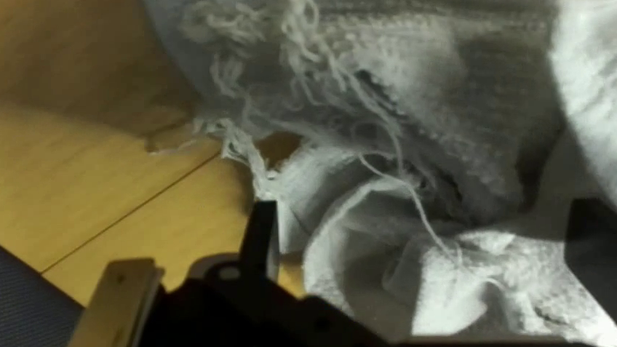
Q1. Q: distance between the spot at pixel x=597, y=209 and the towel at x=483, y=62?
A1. 54 mm.

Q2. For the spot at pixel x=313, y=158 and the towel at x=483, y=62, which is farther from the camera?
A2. The spot at pixel x=313, y=158.

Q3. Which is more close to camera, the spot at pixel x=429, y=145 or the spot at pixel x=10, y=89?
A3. The spot at pixel x=429, y=145.

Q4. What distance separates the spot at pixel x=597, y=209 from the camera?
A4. 148 mm.

